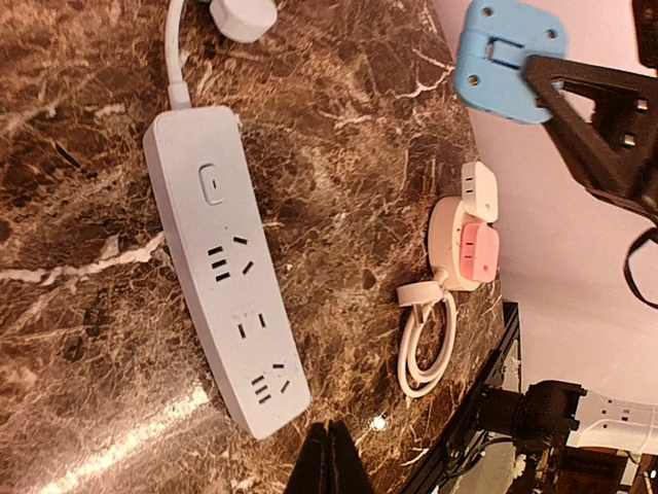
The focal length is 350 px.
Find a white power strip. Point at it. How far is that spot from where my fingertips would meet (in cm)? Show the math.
Where the fingertips would meet: at (328, 434), depth ≈ 9.2 cm
White power strip: at (192, 146), depth ≈ 14.9 cm
Ahead = object depth − fingertip depth = 14.9 − 9.2 = 5.7 cm
Right of the fingertips ≈ -6.0 cm
Down from the fingertips ≈ -10.0 cm
Total distance = √(ahead² + right² + down²) = √(5.7² + (-6.0)² + (-10.0)²) = 13.0 cm
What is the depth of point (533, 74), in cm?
13.8
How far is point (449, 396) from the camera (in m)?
0.383
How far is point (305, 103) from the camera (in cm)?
23.1
